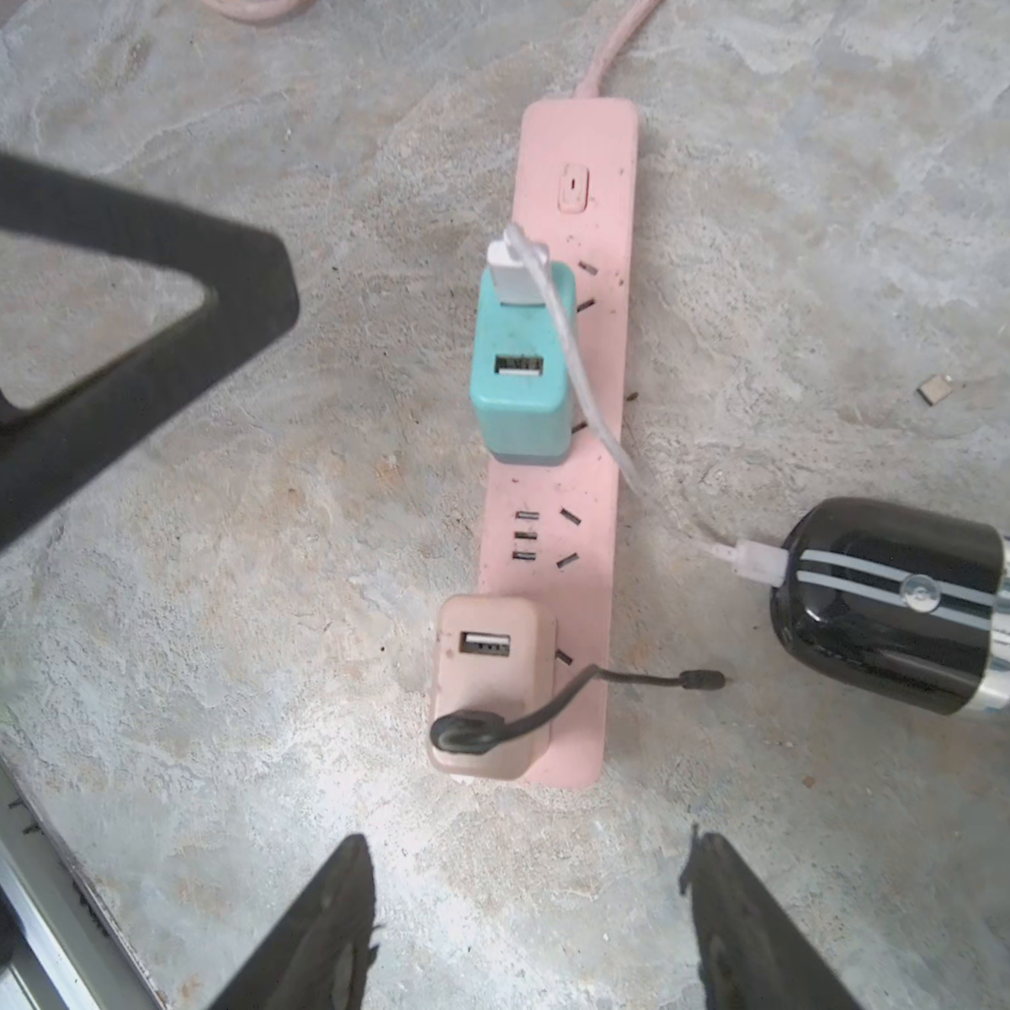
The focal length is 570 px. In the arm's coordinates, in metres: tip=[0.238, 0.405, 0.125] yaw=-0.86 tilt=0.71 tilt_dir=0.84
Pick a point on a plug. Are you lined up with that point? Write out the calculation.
Plug: pixel (518, 363)
Where the gripper would land if lowered straight down: (565, 774)
Error right in the picture ≈ -0.010 m
Error up in the picture ≈ 0.110 m
Picture right, in the arm's axes = (cos(yaw), sin(yaw)) = (cos(-0.86), sin(-0.86)) = (0.652, -0.758)
Picture up, in the arm's axes = (-sin(yaw), cos(yaw)) = (0.758, 0.652)
Move = error right × picture right + error up × picture up = -0.010 × (0.652, -0.758) + 0.110 × (0.758, 0.652) = (0.077, 0.079) m
Target = tip + move = (0.238, 0.405) + (0.077, 0.079) = (0.315, 0.484) m
Distance to move = √(0.077² + 0.079²) = 0.110 m
Lined up (within 0.02 m)? 0.110 ≥ 0.02, so no
